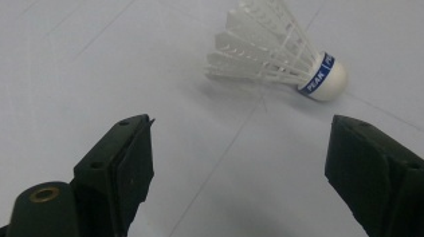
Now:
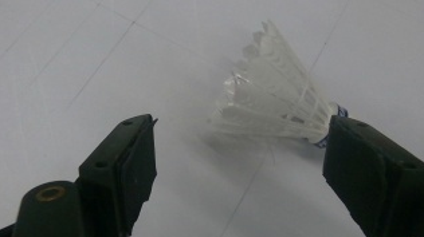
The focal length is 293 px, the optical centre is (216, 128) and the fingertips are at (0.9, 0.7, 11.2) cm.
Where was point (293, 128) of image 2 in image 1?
[282, 76]
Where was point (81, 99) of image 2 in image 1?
[88, 51]
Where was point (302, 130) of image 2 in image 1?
[289, 78]
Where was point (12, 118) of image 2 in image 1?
[23, 65]
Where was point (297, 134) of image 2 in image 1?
[284, 82]
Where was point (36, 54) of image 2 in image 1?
[51, 14]
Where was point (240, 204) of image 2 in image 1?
[233, 144]
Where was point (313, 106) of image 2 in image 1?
[297, 54]
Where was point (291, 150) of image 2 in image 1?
[281, 99]
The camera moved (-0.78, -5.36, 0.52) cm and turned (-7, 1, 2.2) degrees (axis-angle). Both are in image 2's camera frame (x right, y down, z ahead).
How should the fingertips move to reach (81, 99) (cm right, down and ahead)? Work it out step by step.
Match in image 1: (88, 51)
Lens distortion: small
Corrected for the turn = (88, 51) rotated by (7, -1, -2.2) degrees = (73, 16)
Parallax in y = 16 - 99 = -83 px
Pixels from centre = 16 - 128 = -112 px
Depth = (focal length × move down - pixels from centre × move ahead) / parallax = (293 × (-5.36) - (-112) × 0.52) / (-83) = (-1570.48 - (-58.24)) / (-83) = -1512.24 / (-83) = 18.2 cm
Right of the camera = (x - centre x) × depth / focal length = (81 - 216) × 18.2 / 293 = -8.4 cm
Down from the camera = (y - centre y) × depth / focal length = (99 - 128) × 18.2 / 293 = -1.8 cm
Offset = (right, down, depth) - fingertips = (-8.4, -1.8, 18.2) - (0.9, 0.7, 11.2) = (-9.3, -2.5, 7.0) cm
Would closing now pinch that exact spot? no
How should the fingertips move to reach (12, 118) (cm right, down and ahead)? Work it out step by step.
Match in image 1: (23, 65)
Lens distortion: small
Corrected for the turn = (23, 65) rotated by (7, -1, -2.2) degrees = (6, 33)
Parallax in y = 33 - 118 = -85 px
Pixels from centre = 33 - 128 = -95 px
Depth = (focal length × move down - pixels from centre × move ahead) / parallax = (293 × (-5.36) - (-95) × 0.52) / (-85) = (-1570.48 - (-49.4)) / (-85) = -1521.08 / (-85) = 17.9 cm
Right of the camera = (x - centre x) × depth / focal length = (12 - 216) × 17.9 / 293 = -12.5 cm
Down from the camera = (y - centre y) × depth / focal length = (118 - 128) × 17.9 / 293 = -0.6 cm
Offset = (right, down, depth) - fingertips = (-12.5, -0.6, 17.9) - (0.9, 0.7, 11.2) = (-13.4, -1.3, 6.7) cm
Would closing now pinch that exact spot? no
